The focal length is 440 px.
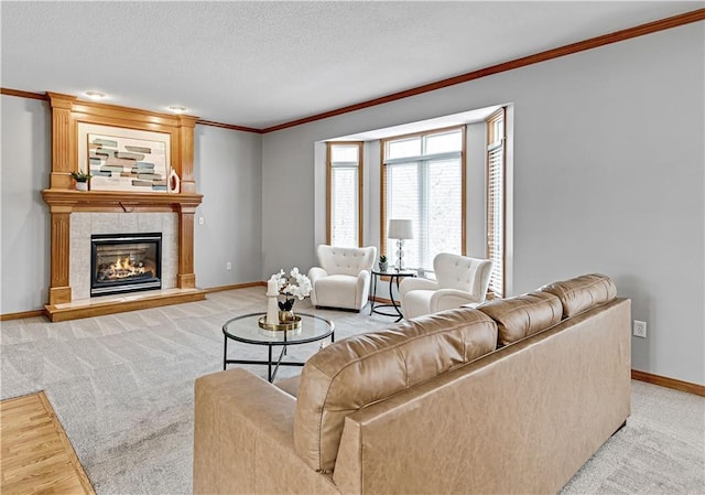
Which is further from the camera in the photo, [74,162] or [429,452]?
[74,162]

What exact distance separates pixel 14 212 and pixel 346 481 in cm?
586

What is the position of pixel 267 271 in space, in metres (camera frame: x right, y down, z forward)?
(-1.48, 0.42, 7.54)

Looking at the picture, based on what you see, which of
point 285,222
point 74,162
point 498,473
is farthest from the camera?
point 285,222

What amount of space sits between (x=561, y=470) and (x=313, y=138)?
5.54m

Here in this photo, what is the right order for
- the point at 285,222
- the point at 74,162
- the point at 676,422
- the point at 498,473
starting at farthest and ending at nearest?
the point at 285,222 → the point at 74,162 → the point at 676,422 → the point at 498,473

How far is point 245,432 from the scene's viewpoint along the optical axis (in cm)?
136

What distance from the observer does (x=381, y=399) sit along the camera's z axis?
117cm

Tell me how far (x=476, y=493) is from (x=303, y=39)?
3409 millimetres

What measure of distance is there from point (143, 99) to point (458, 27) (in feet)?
13.5

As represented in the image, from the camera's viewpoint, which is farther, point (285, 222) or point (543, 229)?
point (285, 222)

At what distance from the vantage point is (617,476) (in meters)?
2.10

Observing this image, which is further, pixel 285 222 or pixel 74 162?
pixel 285 222

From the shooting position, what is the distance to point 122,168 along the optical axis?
5973 mm

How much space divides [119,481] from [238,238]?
5484 millimetres

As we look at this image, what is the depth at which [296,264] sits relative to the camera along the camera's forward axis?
6.97 metres

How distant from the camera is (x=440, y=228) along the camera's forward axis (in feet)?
18.9

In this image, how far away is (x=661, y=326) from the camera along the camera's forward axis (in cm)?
330

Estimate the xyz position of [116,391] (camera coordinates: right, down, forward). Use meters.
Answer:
(-1.67, 1.02, 3.08)

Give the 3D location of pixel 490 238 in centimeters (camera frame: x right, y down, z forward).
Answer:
(160, -10, 505)

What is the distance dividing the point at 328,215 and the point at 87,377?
400cm

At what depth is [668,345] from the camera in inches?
129

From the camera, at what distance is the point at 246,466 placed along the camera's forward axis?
136cm
